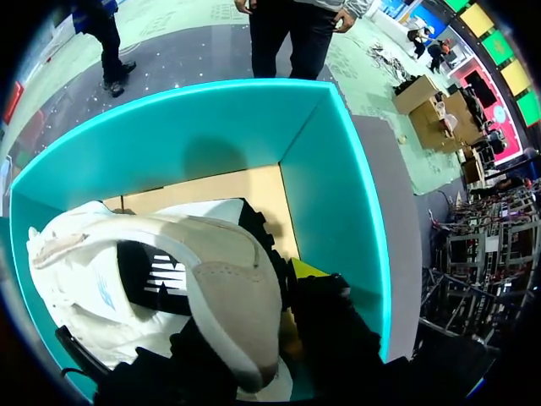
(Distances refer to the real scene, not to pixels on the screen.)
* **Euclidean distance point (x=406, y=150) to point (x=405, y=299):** 66 in.
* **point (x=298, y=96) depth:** 4 in.
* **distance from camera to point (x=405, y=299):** 10 in.
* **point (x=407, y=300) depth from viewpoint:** 10 in.
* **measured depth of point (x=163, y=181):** 7 in.
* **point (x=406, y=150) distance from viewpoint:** 54 in.
